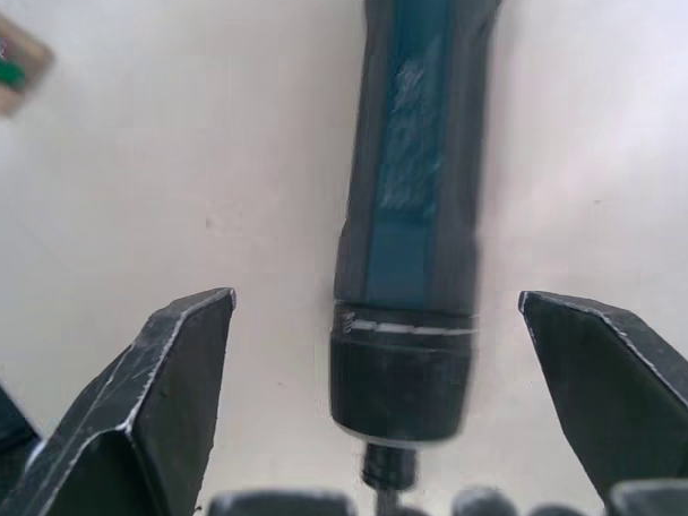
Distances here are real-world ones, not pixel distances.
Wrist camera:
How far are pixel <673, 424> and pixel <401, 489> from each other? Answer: Around 76mm.
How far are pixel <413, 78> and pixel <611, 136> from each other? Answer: Around 63mm.
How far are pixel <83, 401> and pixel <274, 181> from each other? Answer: Around 97mm.
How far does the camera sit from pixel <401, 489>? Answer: Around 117mm.
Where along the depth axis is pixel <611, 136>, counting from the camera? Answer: Around 128mm.
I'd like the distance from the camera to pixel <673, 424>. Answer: Around 59mm.
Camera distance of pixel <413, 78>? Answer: Around 114mm.
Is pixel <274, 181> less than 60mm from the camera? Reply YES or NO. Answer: NO.
